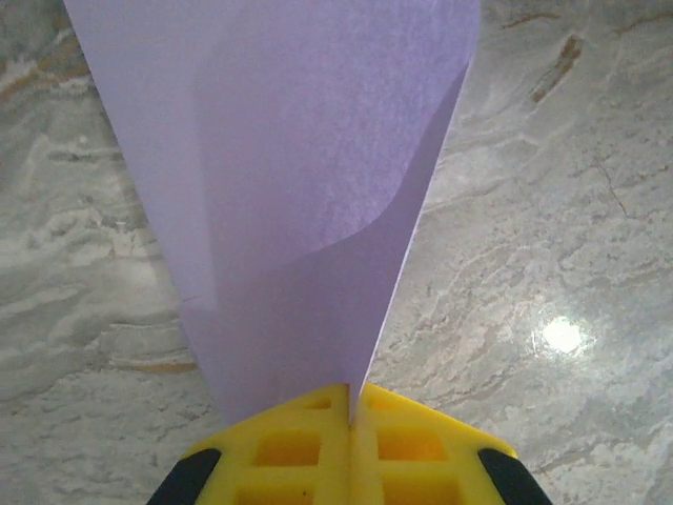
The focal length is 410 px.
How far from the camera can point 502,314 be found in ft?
0.395

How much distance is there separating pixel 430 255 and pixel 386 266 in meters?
0.013

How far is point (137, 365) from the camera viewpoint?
10.6 centimetres

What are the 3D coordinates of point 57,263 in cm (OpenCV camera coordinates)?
(-7.1, 0.3, 10.2)

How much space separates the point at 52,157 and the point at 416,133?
9.4 cm

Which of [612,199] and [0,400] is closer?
[0,400]

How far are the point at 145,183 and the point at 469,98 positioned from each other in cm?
9.1

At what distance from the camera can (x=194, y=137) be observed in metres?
0.104

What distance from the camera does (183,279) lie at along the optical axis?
4.20 inches

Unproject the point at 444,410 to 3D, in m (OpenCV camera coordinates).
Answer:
(0.030, 0.045, 0.118)

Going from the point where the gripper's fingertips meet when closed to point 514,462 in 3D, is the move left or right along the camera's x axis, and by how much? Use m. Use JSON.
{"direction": "right", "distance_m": 0.024}

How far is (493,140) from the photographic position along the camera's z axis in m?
0.118

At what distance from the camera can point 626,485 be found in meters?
0.128

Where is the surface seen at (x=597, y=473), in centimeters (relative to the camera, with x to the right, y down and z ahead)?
(8.0, 6.9, 12.7)

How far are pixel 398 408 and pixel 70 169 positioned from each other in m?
0.096

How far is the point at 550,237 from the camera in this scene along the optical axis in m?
0.122

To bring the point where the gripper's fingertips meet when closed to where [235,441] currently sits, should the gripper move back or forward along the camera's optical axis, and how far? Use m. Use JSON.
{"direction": "back", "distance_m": 0.026}

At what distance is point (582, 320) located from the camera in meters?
0.124

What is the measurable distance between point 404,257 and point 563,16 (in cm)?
8.6

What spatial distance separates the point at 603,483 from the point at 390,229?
0.343 ft

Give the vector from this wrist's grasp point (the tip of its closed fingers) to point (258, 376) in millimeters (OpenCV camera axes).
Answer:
(-23, -3, 16)

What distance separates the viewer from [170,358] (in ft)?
0.351

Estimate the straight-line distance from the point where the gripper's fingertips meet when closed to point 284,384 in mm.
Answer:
23

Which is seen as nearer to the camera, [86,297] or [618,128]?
[86,297]
